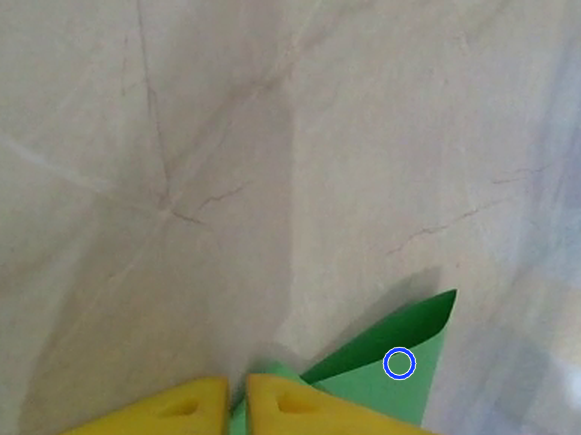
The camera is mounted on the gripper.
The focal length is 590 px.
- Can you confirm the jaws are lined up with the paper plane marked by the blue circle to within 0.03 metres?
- no
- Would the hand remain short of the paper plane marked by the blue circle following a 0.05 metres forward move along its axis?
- no
